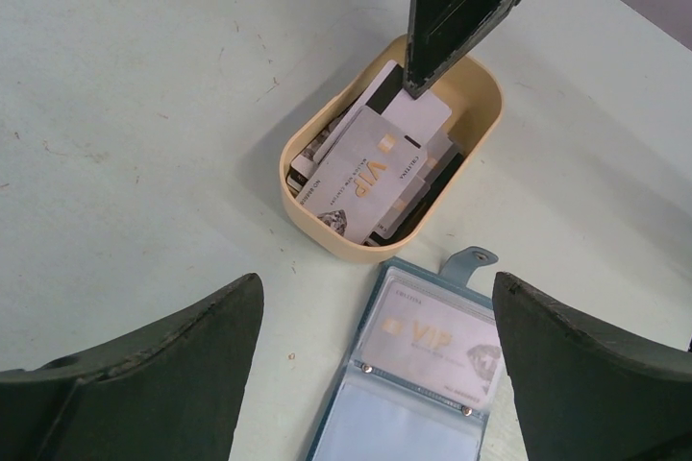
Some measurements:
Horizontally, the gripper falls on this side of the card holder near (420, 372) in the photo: left
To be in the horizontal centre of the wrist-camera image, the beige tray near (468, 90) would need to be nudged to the left.
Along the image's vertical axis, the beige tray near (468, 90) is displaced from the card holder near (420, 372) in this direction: up.
